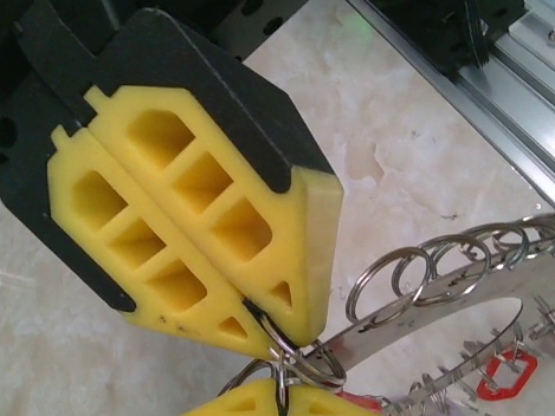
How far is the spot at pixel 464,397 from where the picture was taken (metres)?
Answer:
0.258 m
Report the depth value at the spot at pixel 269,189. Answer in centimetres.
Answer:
8.5 cm
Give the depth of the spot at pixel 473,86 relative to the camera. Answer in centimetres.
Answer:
33.3 cm
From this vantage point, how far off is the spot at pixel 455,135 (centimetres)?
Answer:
32.5 cm
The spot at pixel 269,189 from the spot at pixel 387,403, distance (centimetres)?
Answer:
23.2 cm
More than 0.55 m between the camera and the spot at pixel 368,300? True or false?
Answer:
false
